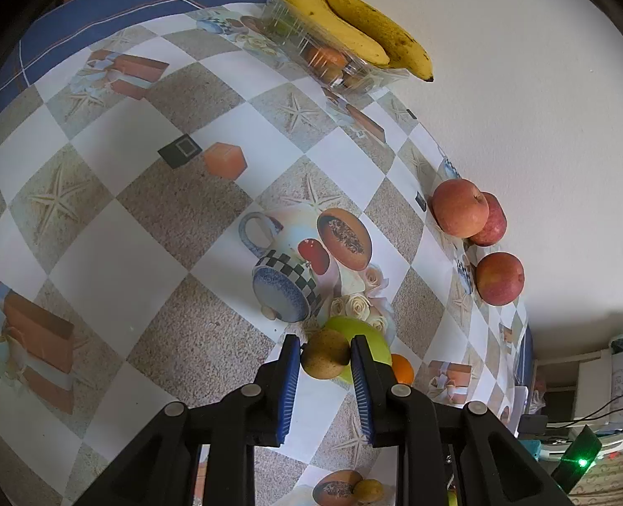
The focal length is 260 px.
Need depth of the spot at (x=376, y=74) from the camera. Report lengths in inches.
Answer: 8.2
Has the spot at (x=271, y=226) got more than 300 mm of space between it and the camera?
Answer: No.
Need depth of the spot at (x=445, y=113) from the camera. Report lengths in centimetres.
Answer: 30.2
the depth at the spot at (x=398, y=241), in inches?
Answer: 8.5
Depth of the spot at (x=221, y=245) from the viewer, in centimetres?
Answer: 14.1
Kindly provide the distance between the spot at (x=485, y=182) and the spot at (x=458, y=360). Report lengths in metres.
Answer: 0.290
